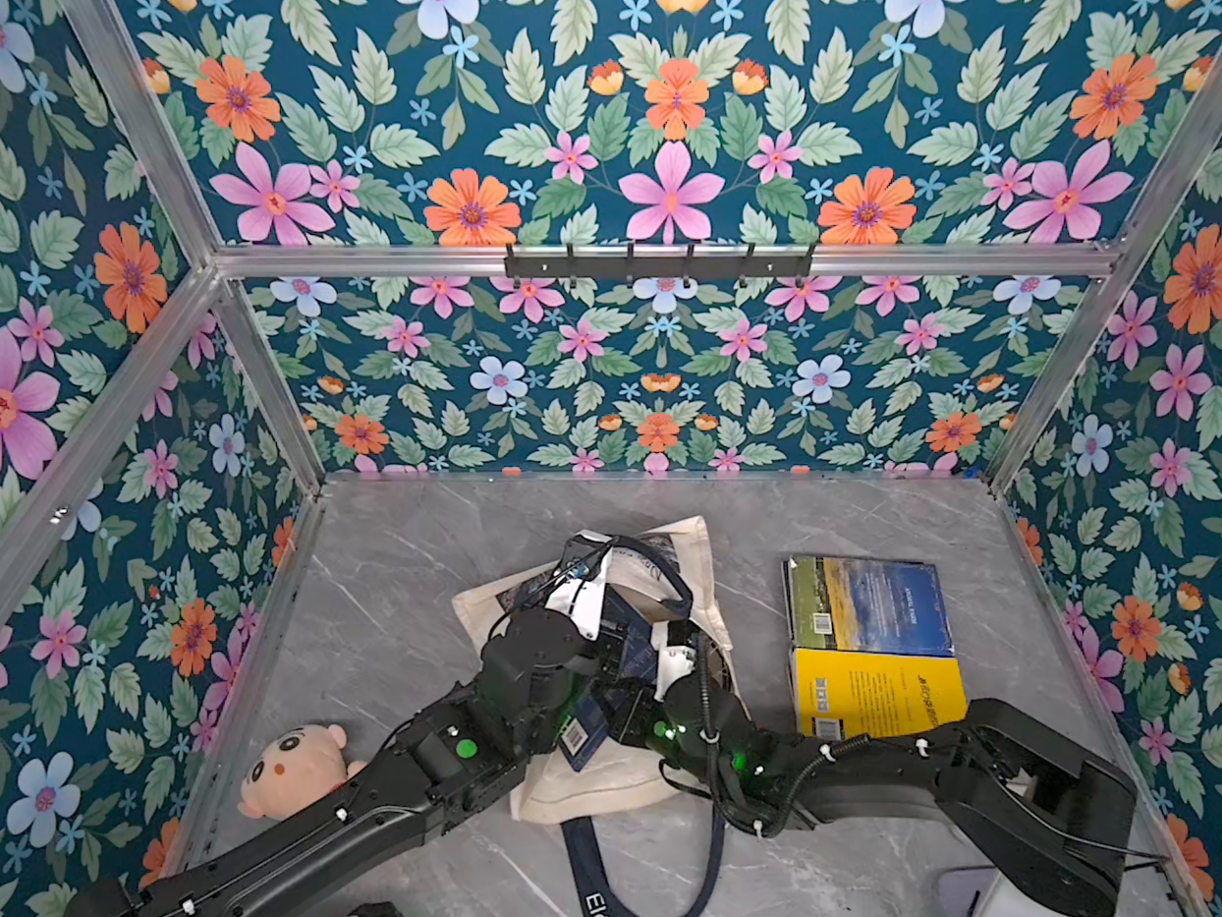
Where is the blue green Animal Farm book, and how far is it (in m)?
(833, 601), 0.994 m
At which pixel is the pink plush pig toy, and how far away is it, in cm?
(281, 777), 81.3 cm
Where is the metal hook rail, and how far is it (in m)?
(749, 267), 0.941 m
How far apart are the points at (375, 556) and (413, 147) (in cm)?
57.6
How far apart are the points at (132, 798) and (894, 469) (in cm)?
120.7
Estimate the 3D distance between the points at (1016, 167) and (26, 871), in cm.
131.2
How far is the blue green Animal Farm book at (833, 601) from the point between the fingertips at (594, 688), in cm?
36.7
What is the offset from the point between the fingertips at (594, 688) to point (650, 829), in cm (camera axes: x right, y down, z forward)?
6.7, 17.1, 1.2
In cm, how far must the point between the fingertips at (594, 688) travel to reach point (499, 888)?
24.9
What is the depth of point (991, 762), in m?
0.524
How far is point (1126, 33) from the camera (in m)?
0.767
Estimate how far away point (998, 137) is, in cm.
84.6
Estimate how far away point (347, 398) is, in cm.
114.0
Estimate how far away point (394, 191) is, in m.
0.891
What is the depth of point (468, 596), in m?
0.904
